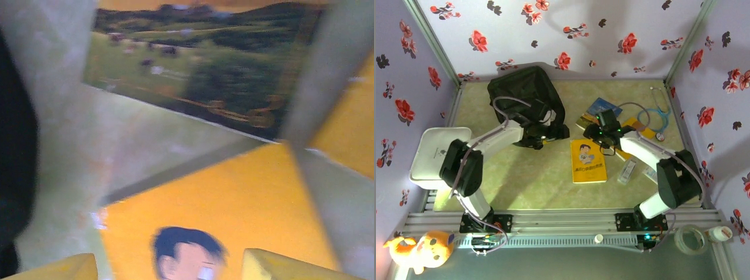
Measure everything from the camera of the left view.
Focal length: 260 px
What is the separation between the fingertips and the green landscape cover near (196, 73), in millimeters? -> The gap is 103 mm.
